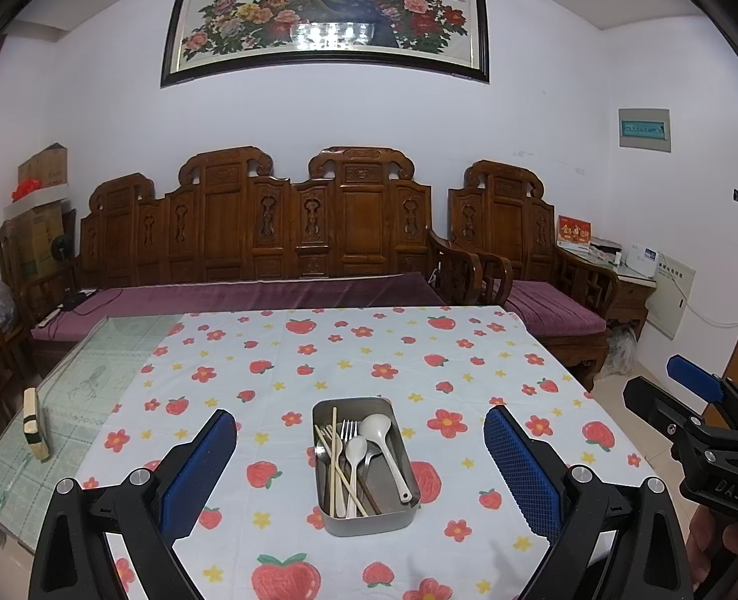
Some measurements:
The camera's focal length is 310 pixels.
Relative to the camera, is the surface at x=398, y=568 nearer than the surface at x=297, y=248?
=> yes
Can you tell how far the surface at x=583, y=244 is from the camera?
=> approx. 1.60 meters
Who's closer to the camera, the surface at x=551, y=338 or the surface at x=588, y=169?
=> the surface at x=551, y=338
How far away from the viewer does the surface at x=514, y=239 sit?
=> approx. 1.59 meters
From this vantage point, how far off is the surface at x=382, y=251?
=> approx. 1.52 meters
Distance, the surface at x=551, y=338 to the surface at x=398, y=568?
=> approx. 1.10 meters
